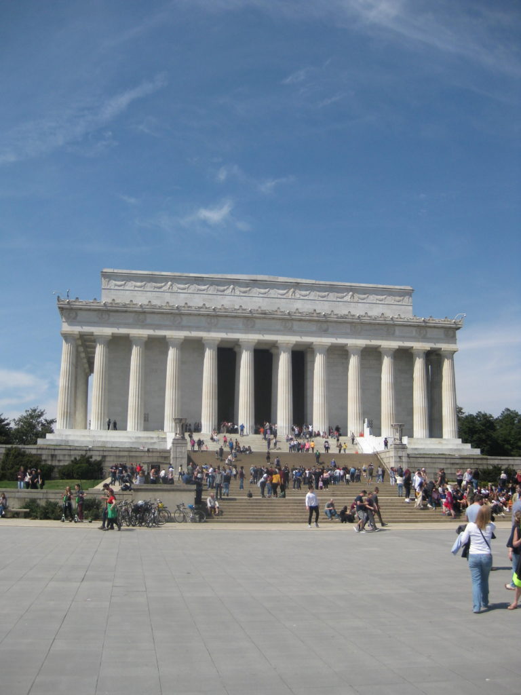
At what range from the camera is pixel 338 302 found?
243 feet

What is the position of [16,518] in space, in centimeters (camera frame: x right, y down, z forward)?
(-1132, 795, 3450)

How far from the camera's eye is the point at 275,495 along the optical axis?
1687 inches

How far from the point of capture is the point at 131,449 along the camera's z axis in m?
54.8

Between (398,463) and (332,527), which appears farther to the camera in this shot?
(398,463)

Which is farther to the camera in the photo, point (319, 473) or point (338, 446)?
point (338, 446)

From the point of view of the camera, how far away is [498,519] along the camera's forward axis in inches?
1501

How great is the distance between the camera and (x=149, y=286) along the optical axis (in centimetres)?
7200

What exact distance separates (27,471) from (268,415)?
31344mm

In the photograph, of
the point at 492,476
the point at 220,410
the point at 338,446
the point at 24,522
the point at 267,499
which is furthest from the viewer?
the point at 220,410

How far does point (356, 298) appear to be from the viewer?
74562mm

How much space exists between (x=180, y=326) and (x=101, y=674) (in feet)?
196

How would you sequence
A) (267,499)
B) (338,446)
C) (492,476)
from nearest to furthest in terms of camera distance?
(267,499), (492,476), (338,446)

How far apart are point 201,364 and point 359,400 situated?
15.6 metres

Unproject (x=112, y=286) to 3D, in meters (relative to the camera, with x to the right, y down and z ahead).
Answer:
(-14.31, -5.86, 71.81)

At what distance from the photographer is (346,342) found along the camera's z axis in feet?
230

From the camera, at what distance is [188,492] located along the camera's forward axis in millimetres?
35312

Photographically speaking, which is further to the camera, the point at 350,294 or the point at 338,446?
the point at 350,294

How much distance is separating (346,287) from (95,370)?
1019 inches

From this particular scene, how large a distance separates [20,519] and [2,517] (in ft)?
3.56

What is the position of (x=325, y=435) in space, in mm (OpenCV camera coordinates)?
(5876, 7886, 66750)

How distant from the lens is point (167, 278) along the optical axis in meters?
72.2

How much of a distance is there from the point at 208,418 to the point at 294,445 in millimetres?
9931
